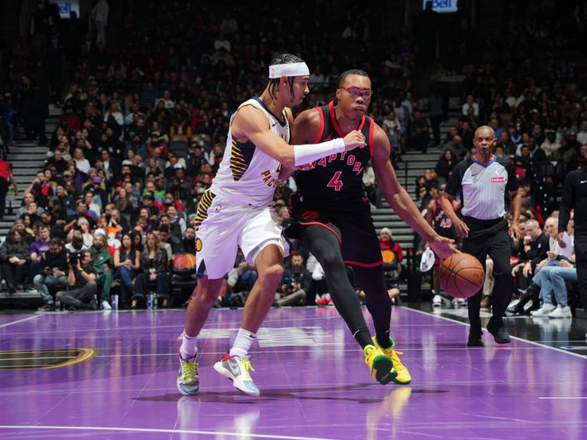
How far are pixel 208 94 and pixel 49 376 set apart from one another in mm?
16387

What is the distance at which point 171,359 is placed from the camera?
7272 millimetres

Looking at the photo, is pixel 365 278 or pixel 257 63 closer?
pixel 365 278

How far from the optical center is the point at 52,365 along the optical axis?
701cm

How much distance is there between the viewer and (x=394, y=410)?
4618 mm

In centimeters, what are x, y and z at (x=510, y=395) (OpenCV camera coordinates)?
(128, 103, 507)

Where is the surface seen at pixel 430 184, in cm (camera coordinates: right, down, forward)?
(269, -70, 1689)

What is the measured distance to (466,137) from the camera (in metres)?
19.0

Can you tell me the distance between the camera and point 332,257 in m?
5.13

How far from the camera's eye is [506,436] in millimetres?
3963

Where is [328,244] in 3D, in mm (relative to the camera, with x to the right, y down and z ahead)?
(210, 150, 5218)

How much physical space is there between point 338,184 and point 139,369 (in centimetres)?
230

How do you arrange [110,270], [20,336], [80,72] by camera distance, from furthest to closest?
[80,72]
[110,270]
[20,336]

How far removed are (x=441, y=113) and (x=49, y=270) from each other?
10238 millimetres

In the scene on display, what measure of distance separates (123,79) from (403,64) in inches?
295

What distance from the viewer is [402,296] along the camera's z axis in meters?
15.9

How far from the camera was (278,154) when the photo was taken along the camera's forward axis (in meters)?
4.88

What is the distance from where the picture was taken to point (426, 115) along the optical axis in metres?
22.0

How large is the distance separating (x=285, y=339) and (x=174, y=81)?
1471cm

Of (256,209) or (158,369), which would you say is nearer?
(256,209)

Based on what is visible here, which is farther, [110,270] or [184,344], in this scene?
[110,270]

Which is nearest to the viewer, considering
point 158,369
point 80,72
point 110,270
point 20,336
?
point 158,369

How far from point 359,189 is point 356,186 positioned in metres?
0.05
